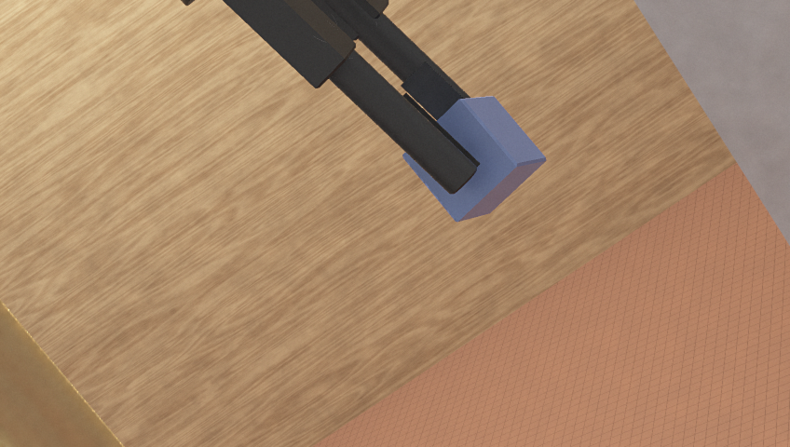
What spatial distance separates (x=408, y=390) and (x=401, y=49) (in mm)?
3090

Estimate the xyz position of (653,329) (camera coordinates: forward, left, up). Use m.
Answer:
(3.362, -0.505, -0.207)

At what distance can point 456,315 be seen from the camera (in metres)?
3.796

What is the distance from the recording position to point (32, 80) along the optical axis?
11.572 feet

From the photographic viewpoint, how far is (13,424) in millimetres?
1191

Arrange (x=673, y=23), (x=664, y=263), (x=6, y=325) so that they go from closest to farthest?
(x=6, y=325)
(x=673, y=23)
(x=664, y=263)

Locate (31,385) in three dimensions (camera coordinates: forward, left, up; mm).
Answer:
(1188, 251, -112)

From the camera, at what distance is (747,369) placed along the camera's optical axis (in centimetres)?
303.7

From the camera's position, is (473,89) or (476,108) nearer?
(476,108)

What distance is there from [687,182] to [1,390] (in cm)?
274.2

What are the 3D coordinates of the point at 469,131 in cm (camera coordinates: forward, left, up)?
(70.5, -3.0, 3.8)

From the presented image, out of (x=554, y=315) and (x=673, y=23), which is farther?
(x=554, y=315)

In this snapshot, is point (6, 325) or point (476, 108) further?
point (6, 325)

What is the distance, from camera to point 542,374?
11.423 feet

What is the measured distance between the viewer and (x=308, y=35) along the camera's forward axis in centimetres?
66.8

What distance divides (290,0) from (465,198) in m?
0.111

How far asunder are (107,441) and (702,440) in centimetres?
186.0

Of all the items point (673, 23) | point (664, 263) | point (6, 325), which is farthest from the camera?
point (664, 263)

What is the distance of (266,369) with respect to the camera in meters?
3.787

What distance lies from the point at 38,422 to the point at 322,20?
1.972 ft

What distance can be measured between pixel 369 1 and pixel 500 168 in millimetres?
98

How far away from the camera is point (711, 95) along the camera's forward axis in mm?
2248

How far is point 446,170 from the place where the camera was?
2.263 feet
